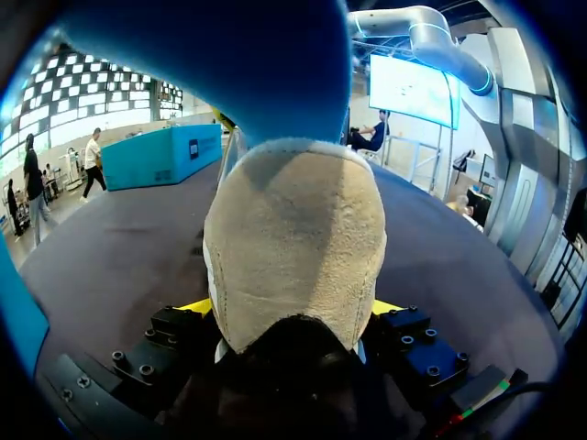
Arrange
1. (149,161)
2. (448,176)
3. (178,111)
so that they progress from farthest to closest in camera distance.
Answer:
(178,111) > (448,176) > (149,161)

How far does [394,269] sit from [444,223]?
211mm

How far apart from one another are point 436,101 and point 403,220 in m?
1.933

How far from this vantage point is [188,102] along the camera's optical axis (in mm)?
4830

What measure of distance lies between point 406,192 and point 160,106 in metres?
6.961

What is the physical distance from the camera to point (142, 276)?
146 millimetres

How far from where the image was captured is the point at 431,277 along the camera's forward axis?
0.531 feet

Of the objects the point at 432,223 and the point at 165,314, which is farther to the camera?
the point at 432,223

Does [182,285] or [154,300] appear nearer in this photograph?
[154,300]

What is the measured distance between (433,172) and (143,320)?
11.688 ft

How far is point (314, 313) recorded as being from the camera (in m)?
0.061

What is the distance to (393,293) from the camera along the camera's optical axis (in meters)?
0.147

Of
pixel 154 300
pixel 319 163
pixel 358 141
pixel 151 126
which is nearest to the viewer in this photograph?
pixel 319 163

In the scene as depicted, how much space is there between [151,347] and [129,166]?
1.735ft

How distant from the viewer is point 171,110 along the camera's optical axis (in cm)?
465.8

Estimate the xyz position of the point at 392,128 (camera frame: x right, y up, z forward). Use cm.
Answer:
(206.4, 197.6, 326.7)

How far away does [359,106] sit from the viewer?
14.187 ft

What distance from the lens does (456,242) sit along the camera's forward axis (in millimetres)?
222

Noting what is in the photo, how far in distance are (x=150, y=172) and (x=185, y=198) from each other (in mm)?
182

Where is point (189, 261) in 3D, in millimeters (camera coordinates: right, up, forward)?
(-104, -38, 175)

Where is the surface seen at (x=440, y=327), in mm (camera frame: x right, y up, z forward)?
(122, -85, 107)

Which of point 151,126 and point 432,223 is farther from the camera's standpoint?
point 151,126

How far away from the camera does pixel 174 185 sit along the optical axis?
1.296 feet
